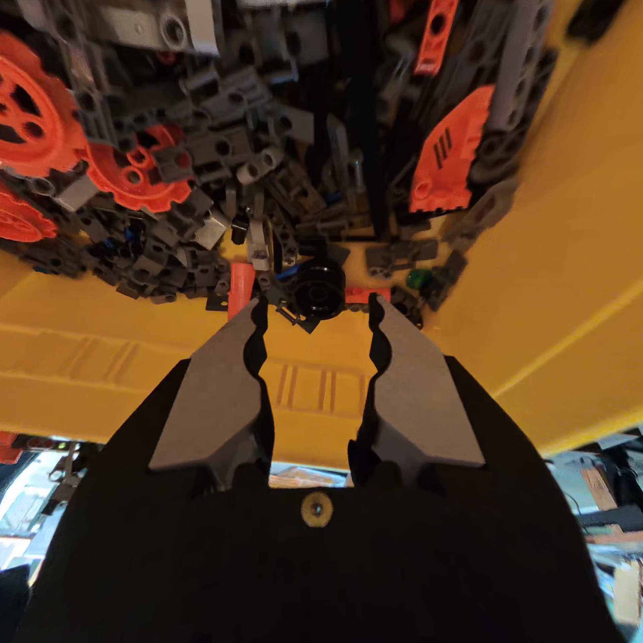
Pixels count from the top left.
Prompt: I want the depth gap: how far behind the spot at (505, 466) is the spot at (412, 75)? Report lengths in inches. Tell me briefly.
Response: The spot at (412, 75) is farther by 1.3in.

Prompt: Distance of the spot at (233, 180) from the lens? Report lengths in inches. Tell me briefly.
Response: 4.6in or so.

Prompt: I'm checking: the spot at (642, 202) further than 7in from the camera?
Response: No

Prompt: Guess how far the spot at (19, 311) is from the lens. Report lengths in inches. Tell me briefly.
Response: That's 6.3in.

